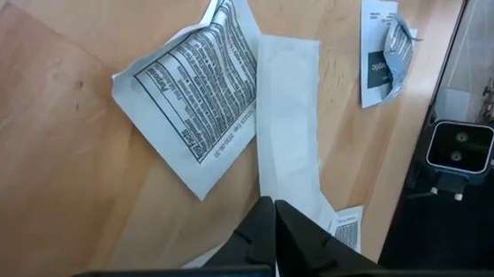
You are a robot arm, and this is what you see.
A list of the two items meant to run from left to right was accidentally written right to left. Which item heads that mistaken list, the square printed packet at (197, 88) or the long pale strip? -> the long pale strip
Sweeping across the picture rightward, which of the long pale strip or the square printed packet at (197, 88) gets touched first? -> the square printed packet
